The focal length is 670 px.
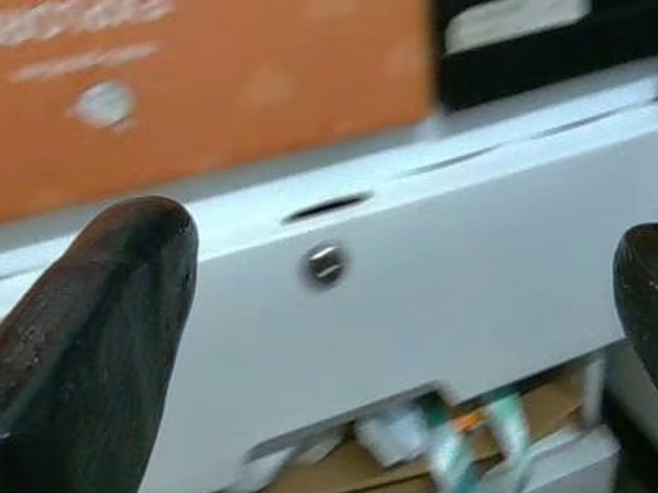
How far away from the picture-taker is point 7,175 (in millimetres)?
267

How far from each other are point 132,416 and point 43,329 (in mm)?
18

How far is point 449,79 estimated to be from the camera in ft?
0.962

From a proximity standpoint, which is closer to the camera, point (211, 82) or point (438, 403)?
point (211, 82)

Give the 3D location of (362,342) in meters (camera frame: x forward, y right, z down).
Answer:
(0.345, 0.017, 0.049)

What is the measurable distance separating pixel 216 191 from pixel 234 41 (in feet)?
0.233

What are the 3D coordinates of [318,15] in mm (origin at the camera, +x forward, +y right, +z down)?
(262, -4, -92)

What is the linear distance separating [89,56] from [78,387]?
0.703 feet

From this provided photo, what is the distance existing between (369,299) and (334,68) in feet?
0.379

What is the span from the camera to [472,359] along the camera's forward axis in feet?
1.223

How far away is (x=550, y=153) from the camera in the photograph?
314mm

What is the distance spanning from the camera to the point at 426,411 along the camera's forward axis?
1.338 ft

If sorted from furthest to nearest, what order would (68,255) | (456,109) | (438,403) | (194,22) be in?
1. (438,403)
2. (456,109)
3. (194,22)
4. (68,255)

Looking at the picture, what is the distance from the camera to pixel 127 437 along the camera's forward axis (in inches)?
3.04

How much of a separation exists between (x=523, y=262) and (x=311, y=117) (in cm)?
13.9

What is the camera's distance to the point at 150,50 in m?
0.254

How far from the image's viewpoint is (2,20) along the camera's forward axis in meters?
0.236

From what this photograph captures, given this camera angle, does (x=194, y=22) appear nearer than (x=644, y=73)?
Yes

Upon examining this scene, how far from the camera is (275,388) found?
346 millimetres

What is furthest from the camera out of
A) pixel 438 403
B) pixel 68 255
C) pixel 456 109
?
pixel 438 403

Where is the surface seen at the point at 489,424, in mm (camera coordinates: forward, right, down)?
(426, 101, 112)

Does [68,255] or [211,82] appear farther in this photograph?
[211,82]

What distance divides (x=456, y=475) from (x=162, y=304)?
38.9cm
